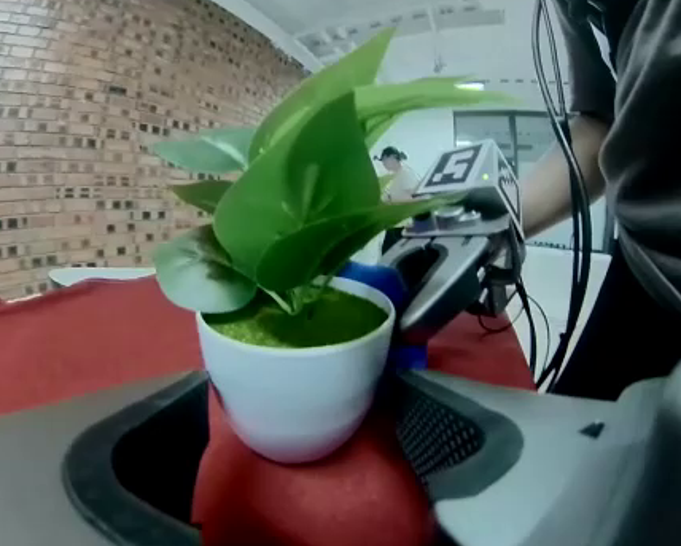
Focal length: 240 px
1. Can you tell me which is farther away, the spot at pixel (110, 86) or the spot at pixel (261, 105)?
The spot at pixel (261, 105) is the farther one.
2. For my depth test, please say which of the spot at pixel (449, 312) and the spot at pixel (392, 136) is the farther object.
That's the spot at pixel (392, 136).
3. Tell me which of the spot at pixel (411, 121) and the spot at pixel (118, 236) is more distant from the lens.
The spot at pixel (411, 121) lies farther out.
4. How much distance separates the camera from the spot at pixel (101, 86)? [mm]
Somewhere near 716 mm.
